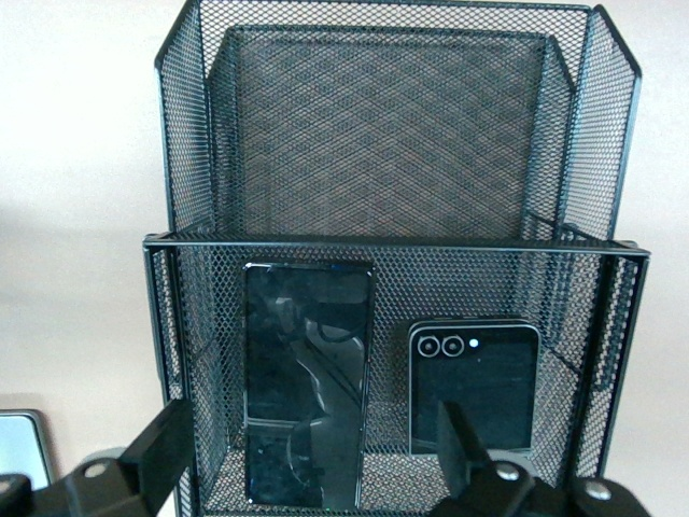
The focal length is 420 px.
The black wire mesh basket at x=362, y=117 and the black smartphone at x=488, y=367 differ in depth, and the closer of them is the black smartphone.
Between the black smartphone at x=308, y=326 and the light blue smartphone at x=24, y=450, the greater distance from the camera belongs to the light blue smartphone.
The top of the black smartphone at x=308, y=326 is 0.14 meters above the table.
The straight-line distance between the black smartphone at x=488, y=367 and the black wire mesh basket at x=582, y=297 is 0.08 meters.
